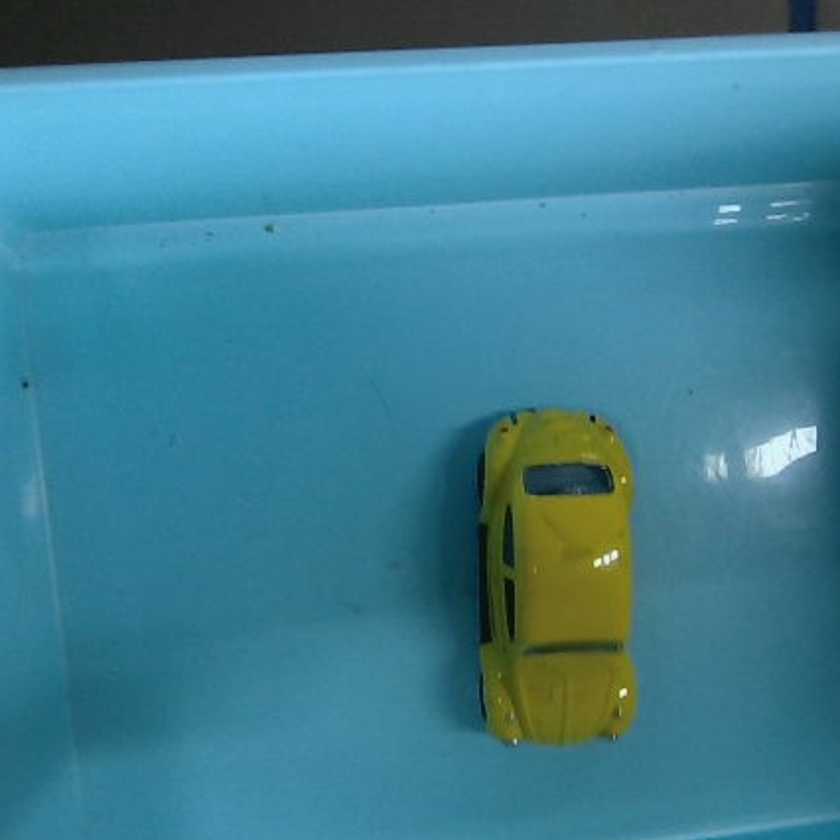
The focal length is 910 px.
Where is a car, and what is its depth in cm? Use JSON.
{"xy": [557, 476], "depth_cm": 26.7}
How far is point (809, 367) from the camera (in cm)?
30.4
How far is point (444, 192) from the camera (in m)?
0.276
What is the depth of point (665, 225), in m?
0.297
